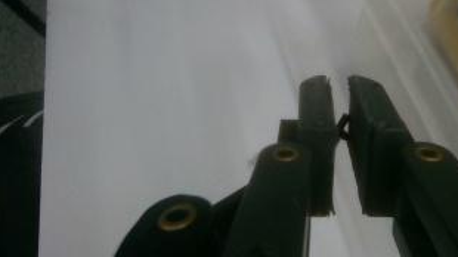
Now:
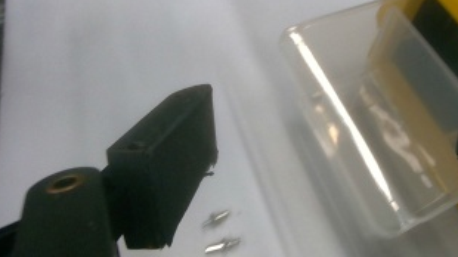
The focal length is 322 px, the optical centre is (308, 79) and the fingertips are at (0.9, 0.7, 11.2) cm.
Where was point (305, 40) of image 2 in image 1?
out of view
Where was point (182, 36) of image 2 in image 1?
out of view
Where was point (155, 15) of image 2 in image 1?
out of view
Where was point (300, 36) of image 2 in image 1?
out of view
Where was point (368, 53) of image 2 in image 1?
[432, 1]
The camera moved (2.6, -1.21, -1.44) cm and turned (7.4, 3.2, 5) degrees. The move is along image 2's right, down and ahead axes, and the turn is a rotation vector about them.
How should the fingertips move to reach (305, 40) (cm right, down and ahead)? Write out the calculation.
Match in image 1: out of view, so can't triangulate
Estimated depth ≈ 17.7 cm
Right of the camera = (x − centre x) × depth / focal length = (305 − 308) × 17.7 / 322 = -0.2 cm
Down from the camera = (y − centre y) × depth / focal length = (40 − 79) × 17.7 / 322 = -2.1 cm
Offset = (right, down, depth) − fingertips = (-0.2, -2.1, 17.7) − (0.9, 0.7, 11.2) = (-1.1, -2.8, 6.5) cm
Between the fingers? no
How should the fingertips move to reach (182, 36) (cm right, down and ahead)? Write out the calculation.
Match in image 1: out of view, so can't triangulate
Estimated depth ≈ 29.8 cm
Right of the camera = (x − centre x) × depth / focal length = (182 − 308) × 29.8 / 322 = -11.7 cm
Down from the camera = (y − centre y) × depth / focal length = (36 − 79) × 29.8 / 322 = -4.0 cm
Offset = (right, down, depth) − fingertips = (-11.7, -4.0, 29.8) − (0.9, 0.7, 11.2) = (-12.6, -4.7, 18.6) cm
Between the fingers? no
